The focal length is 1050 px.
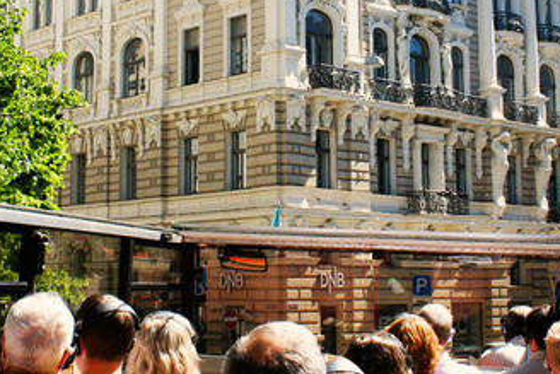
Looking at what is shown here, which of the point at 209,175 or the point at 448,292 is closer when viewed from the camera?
the point at 448,292

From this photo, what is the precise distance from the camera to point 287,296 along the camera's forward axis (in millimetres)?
14703

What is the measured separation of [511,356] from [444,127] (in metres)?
27.2

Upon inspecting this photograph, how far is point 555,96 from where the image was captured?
42.9 metres

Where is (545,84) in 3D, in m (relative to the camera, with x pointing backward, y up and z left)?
(-42.70, 4.15, -10.65)

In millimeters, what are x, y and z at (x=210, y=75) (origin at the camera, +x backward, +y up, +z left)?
(-33560, 3574, 2228)

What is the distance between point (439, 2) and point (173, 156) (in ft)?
35.6

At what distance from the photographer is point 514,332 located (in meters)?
11.8

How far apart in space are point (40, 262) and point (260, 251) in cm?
669

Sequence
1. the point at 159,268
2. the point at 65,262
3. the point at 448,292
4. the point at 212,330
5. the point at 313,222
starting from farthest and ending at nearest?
the point at 313,222 > the point at 448,292 > the point at 212,330 > the point at 159,268 > the point at 65,262

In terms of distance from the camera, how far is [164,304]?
12.0 m

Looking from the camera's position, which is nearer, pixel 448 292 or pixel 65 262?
pixel 65 262

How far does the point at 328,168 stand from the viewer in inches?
1294

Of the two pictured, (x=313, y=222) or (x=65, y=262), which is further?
(x=313, y=222)

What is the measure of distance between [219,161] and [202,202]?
5.04 ft

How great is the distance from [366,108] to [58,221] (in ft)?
85.2

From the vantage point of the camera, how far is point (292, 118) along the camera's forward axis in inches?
1243

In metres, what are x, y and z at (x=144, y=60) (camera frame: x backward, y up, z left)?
(-36.16, 4.40, 4.73)

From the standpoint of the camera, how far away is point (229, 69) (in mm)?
33177

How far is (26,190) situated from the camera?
17.8 m

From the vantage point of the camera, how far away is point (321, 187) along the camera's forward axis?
32842 mm

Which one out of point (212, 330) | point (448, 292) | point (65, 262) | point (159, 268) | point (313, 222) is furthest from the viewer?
point (313, 222)

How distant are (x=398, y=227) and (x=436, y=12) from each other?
26.0ft
